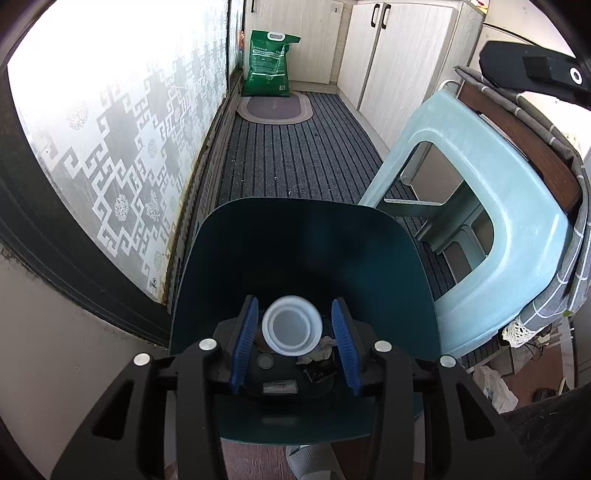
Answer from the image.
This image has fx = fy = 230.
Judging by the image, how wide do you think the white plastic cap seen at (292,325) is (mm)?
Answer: About 33 mm across.
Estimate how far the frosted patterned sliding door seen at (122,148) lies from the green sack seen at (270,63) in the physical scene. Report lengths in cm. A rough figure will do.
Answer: About 116 cm, straight-line.
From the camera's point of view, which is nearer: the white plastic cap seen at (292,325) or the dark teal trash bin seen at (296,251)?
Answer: I'd say the white plastic cap.
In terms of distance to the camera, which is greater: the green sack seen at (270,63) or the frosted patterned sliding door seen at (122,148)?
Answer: The green sack sits farther back.
